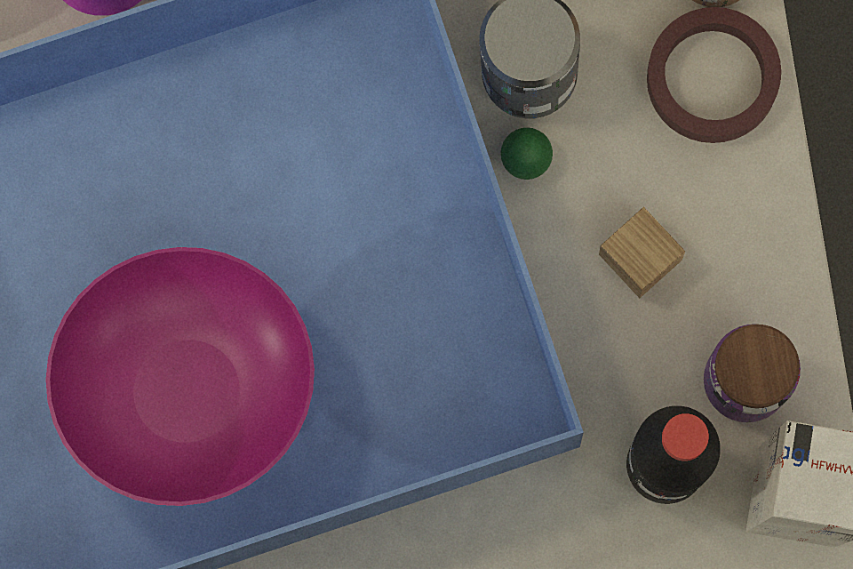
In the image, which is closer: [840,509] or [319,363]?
[840,509]

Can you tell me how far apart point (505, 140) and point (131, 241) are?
299 millimetres

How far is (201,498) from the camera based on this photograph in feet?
5.647

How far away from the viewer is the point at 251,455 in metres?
1.752

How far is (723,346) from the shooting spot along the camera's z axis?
5.683 ft

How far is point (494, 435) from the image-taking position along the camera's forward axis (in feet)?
5.984

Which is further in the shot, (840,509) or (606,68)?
(606,68)

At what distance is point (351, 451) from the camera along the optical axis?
5.993 ft

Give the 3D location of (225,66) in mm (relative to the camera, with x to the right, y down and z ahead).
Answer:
(-157, -170, 1877)

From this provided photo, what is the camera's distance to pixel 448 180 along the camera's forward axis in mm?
1856

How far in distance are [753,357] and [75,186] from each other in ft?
1.777

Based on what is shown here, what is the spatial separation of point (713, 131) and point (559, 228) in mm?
138

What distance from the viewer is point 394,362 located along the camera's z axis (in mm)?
1836

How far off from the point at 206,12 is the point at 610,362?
405 mm

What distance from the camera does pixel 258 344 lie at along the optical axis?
1785 mm

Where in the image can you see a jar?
(752, 372)

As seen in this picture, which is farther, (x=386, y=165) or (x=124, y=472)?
(x=386, y=165)

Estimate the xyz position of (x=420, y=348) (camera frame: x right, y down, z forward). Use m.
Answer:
(-0.004, 0.049, 1.836)
